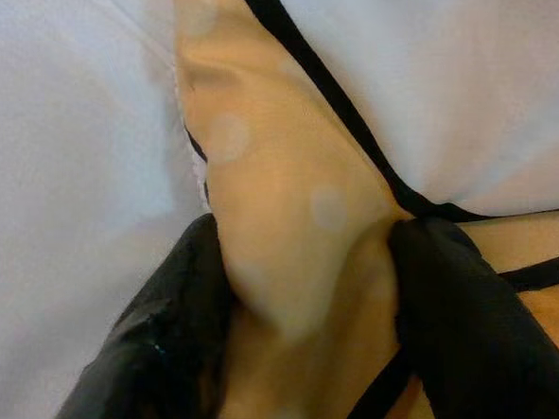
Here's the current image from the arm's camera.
**Give me the depth of the spot at x=141, y=264. I need it in inches.**
About 3.7 inches.

**Can you measure the spot at x=249, y=297 to the spot at x=193, y=165? I need it in inches.**
About 1.6 inches.

**I want the depth gap: how far behind the spot at x=211, y=258 is the spot at x=193, y=165? I need it in inches.**
About 0.9 inches.

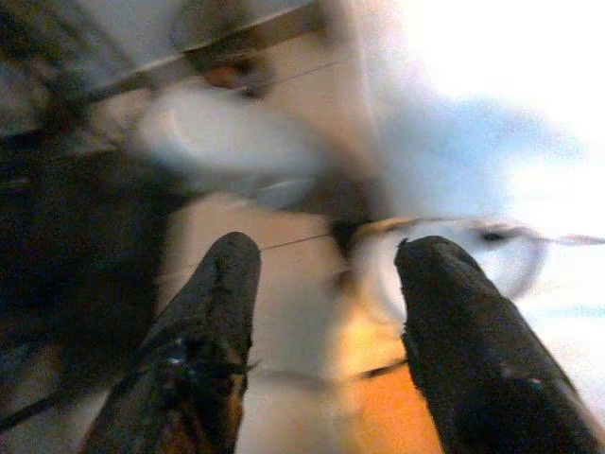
**Give me the depth of the spot at x=492, y=338. I need it in inches.**
About 2.5 inches.

**Can you measure the spot at x=492, y=338 to the spot at x=485, y=305? I need it in inches.**
About 0.3 inches.

**I want the depth gap: how far behind the spot at x=501, y=343 is the spot at x=483, y=196? I need it in inches.**
About 7.2 inches.

